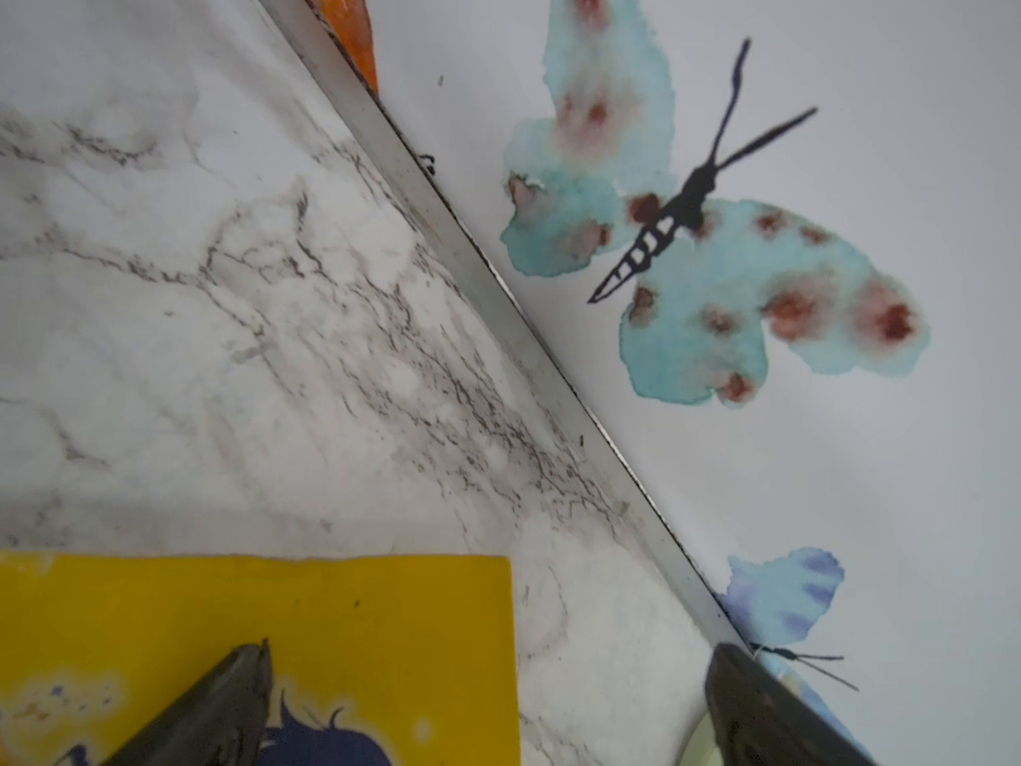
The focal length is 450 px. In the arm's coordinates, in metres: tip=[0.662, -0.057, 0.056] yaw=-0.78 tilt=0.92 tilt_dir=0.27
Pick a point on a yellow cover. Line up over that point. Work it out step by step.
Yellow cover: at (5, 663)
Spot straight below the gripper: (408, 636)
Gap right in the image ≈ -0.081 m
Gap up in the image ≈ 0.002 m
Image right, in the arm's axes = (cos(yaw), sin(yaw)) = (cos(-0.78), sin(-0.78)) = (0.711, -0.703)
Image up, in the arm's axes = (-sin(yaw), cos(yaw)) = (0.703, 0.711)
Move = gap right · image right + gap up · image up = -0.081 · (0.711, -0.703) + 0.002 · (0.703, 0.711) = (-0.056, 0.058) m
New position = tip + move = (0.662, -0.057) + (-0.056, 0.058) = (0.606, 0.001) m
Distance to move = √((-0.056)² + 0.058²) = 0.081 m
Lined up before moving (within 0.02 m)? 0.081 ≥ 0.02, so no
